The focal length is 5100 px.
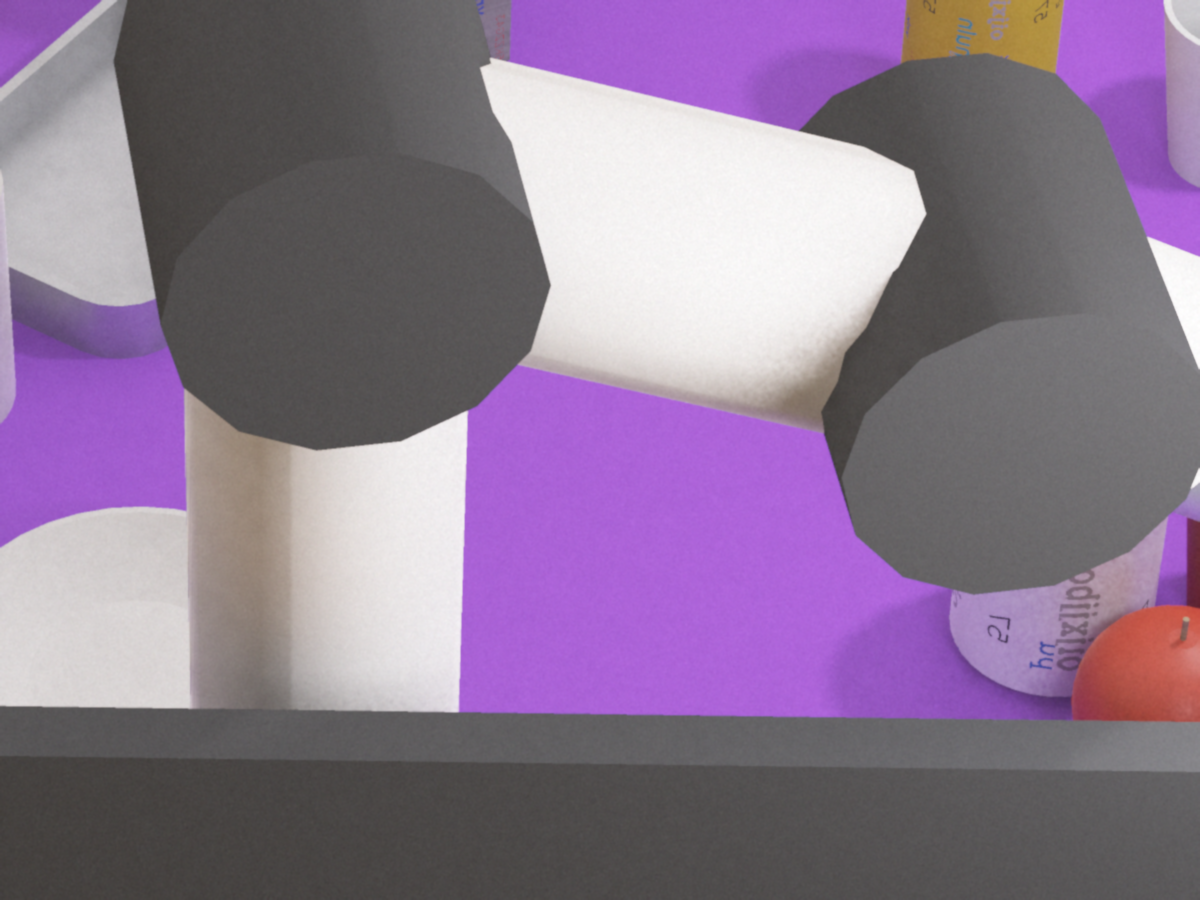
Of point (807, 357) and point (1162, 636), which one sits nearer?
point (807, 357)

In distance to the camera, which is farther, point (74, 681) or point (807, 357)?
point (74, 681)

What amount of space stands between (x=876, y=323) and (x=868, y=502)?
2.03 inches

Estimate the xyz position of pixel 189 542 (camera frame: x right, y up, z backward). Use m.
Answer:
(-0.123, -0.028, -1.526)

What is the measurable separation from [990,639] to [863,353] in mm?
549

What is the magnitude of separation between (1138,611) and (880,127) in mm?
496

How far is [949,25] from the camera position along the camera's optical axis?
2.145 m

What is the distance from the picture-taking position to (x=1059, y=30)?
217.0 cm

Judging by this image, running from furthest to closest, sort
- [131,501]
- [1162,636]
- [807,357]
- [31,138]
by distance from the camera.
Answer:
[31,138]
[131,501]
[1162,636]
[807,357]

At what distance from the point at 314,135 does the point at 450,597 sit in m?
0.210

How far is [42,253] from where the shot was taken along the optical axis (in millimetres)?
2144

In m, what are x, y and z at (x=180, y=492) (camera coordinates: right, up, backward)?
(-0.168, -0.017, -2.044)

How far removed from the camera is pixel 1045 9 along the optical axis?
2.144 metres

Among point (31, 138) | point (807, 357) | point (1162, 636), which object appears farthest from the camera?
point (31, 138)

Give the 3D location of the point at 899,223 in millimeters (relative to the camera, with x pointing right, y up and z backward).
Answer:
(84, 64, -1436)

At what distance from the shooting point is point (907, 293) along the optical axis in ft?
4.667

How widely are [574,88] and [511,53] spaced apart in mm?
829

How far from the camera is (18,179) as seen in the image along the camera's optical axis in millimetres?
2179

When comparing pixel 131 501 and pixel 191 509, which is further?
pixel 131 501

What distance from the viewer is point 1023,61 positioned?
2.157 metres

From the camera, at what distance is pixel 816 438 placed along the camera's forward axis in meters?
2.079

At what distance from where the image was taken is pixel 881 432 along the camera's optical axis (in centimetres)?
142.1

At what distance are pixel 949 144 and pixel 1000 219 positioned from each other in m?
0.035
